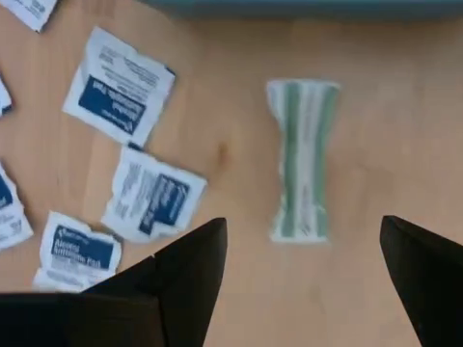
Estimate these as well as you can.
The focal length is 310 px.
if the hand moves 100 mm straight ahead, does it still fall short of the narrow pale green strip
(Y/N)
Answer: N.
The narrow pale green strip relative to the end effector axis, up/down, as seen from the wrist camera in mm?
Answer: Go 7 mm up.
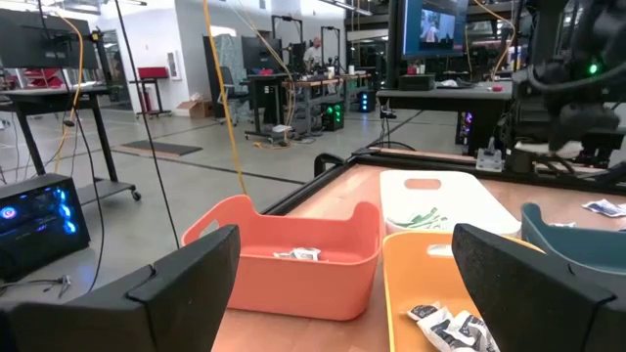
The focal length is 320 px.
if the hand moves 60 mm straight ahead, does it still fall short of the orange tray located at x=293, y=269
(Y/N)
Answer: Y.
The orange tray located at x=293, y=269 relative to the end effector axis, up/down, as seen from the wrist camera in mm?
Answer: Go 121 mm down.
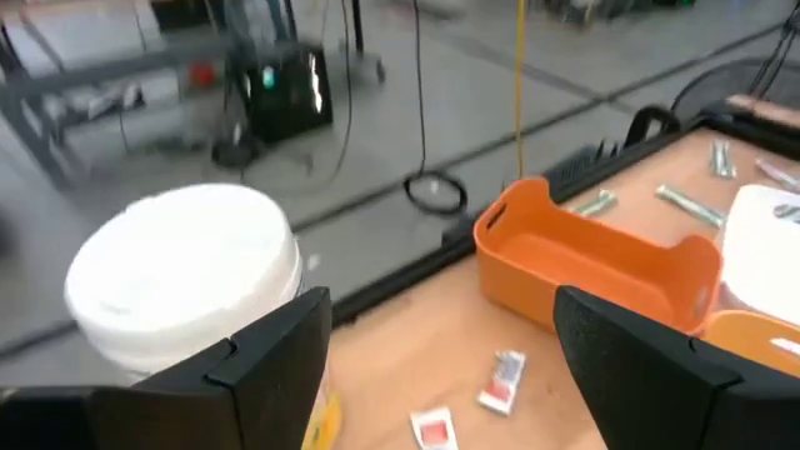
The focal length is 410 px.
if the hand moves 120 mm straight ahead, does it still fall short of the white-lidded canister located at x=188, y=270
(Y/N)
Answer: N.
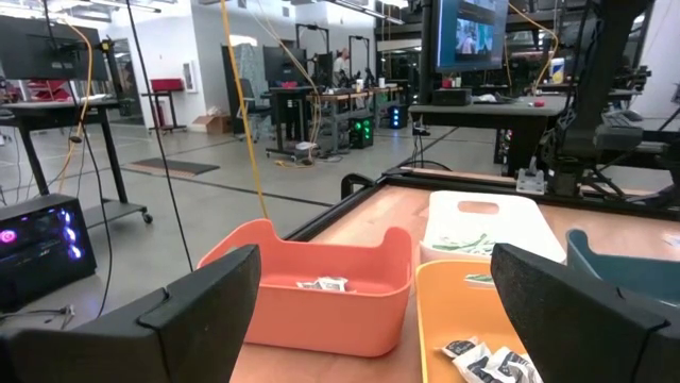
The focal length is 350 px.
if the hand moves 70 mm straight ahead, does it still fall short of the orange tray located at x=318, y=303
(Y/N)
Answer: Y.
